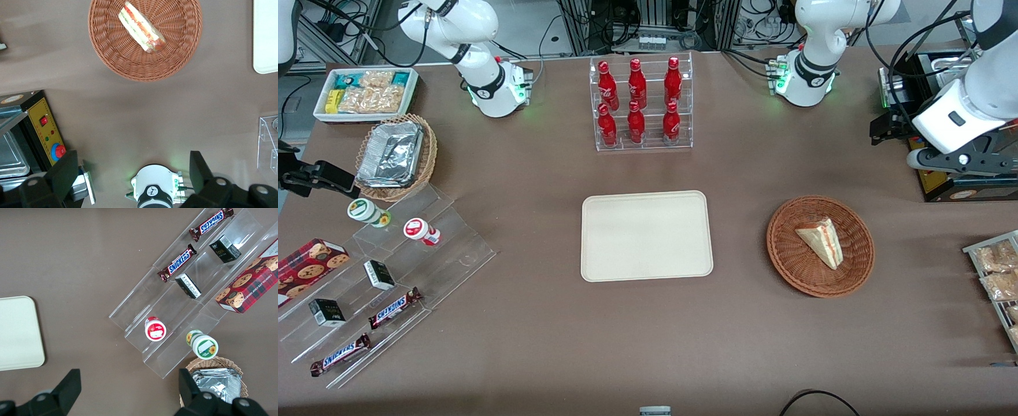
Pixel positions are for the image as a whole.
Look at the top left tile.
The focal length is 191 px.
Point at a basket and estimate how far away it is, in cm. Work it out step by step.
Pixel: (109, 55)
Endpoints: (88, 26), (201, 26)
Apparent span = 201 - 88 = 113 px
Real span: about 29.3 cm
Depth = focal length * real span / apparent span = 191 * 29.3 / 113 = 49.5 cm
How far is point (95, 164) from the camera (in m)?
0.743
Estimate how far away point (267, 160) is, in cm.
71.5
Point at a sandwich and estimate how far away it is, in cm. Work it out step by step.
Pixel: (141, 27)
Endpoints: (132, 36), (149, 21)
Apparent span = sqrt((149 - 132)^2 + (36 - 21)^2) = 23 px
Real span: about 5.3 cm
Depth = focal length * real span / apparent span = 191 * 5.3 / 23 = 44.0 cm
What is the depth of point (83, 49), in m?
0.572
